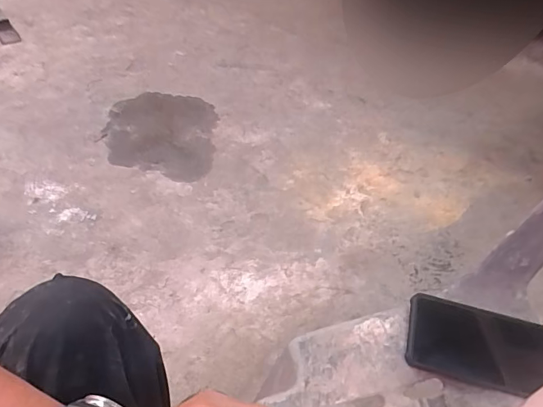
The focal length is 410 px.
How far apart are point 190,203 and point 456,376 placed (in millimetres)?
814

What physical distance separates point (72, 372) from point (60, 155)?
1.010 meters

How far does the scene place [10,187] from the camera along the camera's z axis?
1.096 meters

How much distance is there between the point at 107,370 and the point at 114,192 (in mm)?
835

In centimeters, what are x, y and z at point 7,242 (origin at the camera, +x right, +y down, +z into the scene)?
(-64.4, 9.4, 95.9)

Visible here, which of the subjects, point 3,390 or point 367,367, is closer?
point 3,390

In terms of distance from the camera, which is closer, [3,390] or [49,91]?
[3,390]

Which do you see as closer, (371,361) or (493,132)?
(371,361)

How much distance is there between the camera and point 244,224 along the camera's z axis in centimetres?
108.4

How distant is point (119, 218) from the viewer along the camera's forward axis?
1.056 meters

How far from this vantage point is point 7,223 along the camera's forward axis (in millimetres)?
995

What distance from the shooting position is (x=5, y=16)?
175.0cm

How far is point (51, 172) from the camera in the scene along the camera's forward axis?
1.135 m

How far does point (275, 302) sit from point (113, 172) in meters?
0.624

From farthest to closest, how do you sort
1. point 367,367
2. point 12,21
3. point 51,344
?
1. point 12,21
2. point 367,367
3. point 51,344

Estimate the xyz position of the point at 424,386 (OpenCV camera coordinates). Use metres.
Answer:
(0.159, 0.192, 0.436)

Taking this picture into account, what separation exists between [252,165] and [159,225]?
0.353m

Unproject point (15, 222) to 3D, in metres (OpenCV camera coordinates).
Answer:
(-0.650, 0.048, 1.004)

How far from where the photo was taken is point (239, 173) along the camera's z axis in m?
1.231

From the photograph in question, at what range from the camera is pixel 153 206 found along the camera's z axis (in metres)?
1.096

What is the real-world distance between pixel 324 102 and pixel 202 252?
0.796 meters

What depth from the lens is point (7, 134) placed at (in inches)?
48.13

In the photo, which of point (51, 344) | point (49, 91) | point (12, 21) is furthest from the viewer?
point (12, 21)
